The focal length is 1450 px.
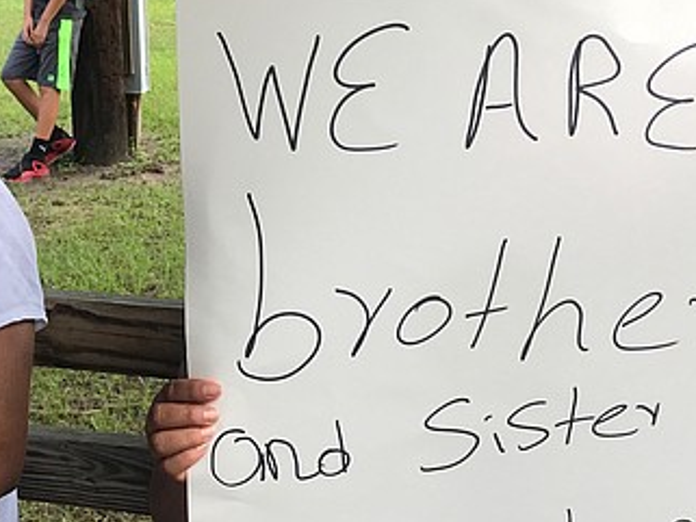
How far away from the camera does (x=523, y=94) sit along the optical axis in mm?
1484

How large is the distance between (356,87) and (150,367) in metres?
0.96

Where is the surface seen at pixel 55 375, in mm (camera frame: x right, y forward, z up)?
(-991, 4831, -389)

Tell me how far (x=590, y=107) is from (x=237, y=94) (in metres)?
0.36

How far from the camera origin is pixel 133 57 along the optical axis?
8.14 meters

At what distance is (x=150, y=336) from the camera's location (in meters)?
2.27

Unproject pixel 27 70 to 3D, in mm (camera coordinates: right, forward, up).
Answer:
(-1817, 8099, 1081)

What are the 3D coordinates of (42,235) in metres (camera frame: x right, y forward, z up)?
(-1.42, 6.62, 0.12)

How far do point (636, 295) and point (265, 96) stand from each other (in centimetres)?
45

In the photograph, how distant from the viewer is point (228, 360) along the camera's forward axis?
59.6 inches

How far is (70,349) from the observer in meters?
2.32

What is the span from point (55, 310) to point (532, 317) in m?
1.00

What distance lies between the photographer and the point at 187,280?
59.1 inches

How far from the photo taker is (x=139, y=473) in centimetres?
237

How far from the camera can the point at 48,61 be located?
7.98 m

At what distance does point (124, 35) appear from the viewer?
315 inches
